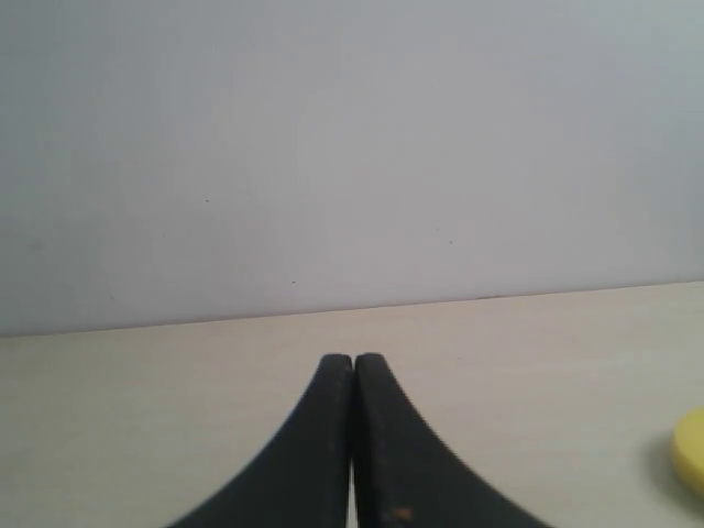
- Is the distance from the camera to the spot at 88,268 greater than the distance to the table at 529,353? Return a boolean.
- true
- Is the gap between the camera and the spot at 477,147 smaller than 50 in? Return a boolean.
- true
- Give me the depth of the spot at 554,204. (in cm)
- approximately 67.1 cm
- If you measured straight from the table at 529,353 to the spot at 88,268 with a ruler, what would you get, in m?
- approximately 0.567 m
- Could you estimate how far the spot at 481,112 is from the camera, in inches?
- approximately 24.9 in
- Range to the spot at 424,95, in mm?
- approximately 628 mm
